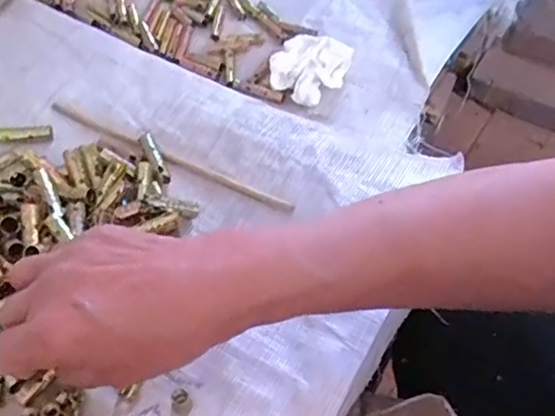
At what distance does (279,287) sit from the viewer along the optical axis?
0.908 ft

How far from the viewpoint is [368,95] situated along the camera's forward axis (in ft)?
1.685

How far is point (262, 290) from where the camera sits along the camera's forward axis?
27.8 centimetres

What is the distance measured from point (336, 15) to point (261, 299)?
14.32 inches

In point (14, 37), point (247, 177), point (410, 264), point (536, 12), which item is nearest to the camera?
point (410, 264)

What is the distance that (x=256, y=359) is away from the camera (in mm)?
351

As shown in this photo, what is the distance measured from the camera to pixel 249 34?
556mm

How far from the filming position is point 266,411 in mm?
331

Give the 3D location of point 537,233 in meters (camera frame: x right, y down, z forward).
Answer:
(0.116, 0.012, 0.268)

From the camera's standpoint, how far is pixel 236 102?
48.2cm

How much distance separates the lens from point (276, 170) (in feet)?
1.417

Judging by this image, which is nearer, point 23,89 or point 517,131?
point 23,89

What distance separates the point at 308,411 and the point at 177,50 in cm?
35.5

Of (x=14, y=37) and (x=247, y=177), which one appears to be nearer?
(x=247, y=177)

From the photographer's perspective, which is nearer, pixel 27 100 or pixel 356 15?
pixel 27 100

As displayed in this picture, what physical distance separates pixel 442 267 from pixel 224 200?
193 millimetres

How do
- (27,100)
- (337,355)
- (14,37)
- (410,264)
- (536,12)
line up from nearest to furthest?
(410,264) → (337,355) → (27,100) → (14,37) → (536,12)

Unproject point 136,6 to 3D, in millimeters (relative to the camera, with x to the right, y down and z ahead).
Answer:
(-135, -193, 580)

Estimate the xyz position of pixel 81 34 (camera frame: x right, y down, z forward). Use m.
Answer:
(-0.175, -0.155, 0.541)

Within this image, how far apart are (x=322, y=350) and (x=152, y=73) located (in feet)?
0.918

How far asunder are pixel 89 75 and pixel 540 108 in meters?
1.040

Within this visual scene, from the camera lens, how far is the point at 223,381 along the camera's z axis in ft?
1.121

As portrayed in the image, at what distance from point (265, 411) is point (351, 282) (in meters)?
0.105
